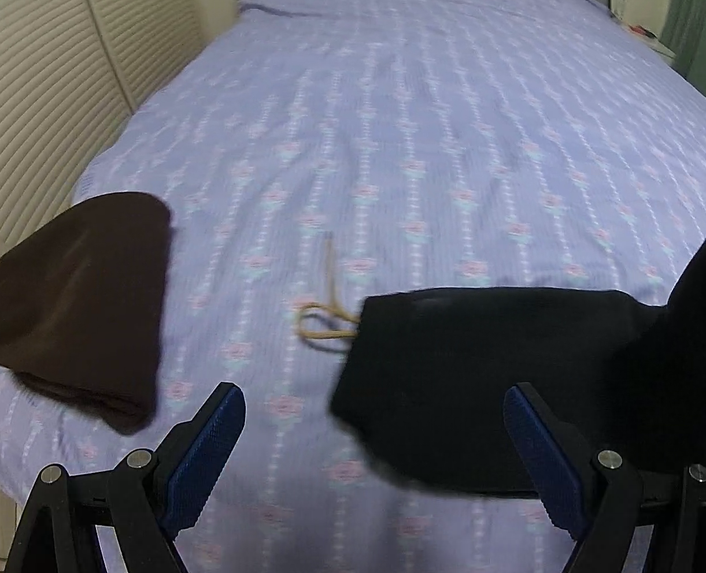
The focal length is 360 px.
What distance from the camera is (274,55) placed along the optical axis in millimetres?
620

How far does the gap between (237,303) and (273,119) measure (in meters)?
0.291

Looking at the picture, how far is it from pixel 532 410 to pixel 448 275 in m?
0.217

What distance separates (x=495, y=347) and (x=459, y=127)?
0.295 m

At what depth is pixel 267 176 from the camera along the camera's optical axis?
389mm

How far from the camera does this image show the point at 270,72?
21.89 inches

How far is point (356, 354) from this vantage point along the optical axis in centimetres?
25.9

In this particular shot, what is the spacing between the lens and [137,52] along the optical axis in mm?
1154

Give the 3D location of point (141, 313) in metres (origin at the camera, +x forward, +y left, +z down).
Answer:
(0.270, 0.184, 0.023)

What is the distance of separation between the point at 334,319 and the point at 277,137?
0.901 feet

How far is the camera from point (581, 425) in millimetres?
212

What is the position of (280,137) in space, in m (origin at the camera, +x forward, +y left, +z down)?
(0.428, 0.097, -0.193)

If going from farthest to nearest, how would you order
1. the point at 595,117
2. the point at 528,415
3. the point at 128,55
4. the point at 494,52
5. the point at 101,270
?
the point at 128,55 → the point at 494,52 → the point at 595,117 → the point at 101,270 → the point at 528,415

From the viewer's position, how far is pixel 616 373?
0.223m

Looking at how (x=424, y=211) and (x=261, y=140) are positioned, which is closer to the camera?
(x=424, y=211)

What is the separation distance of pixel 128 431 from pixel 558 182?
0.513 meters

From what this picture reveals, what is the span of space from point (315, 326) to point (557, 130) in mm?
410

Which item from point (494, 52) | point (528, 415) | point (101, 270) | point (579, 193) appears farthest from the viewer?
point (494, 52)

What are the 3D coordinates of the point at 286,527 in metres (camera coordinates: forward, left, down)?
(0.210, 0.051, 0.173)

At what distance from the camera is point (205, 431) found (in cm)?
8.5

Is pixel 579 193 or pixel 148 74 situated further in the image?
pixel 148 74

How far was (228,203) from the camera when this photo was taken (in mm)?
374
